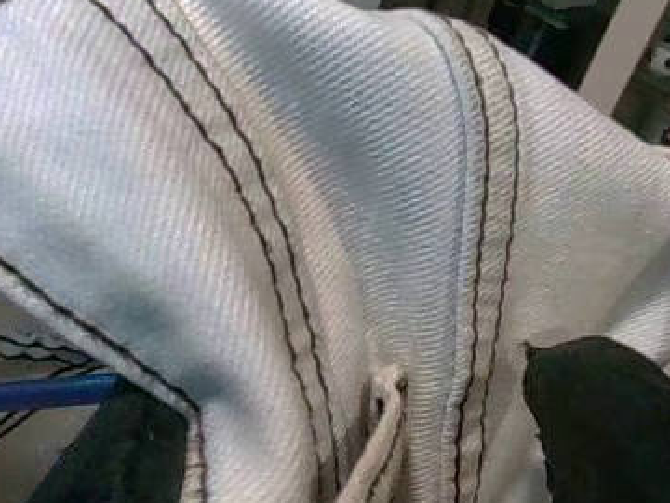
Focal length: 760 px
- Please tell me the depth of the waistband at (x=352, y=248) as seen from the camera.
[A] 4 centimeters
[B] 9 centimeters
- B
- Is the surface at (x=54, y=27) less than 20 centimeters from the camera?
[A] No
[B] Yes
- B
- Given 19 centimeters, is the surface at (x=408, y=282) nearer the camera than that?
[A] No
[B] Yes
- B
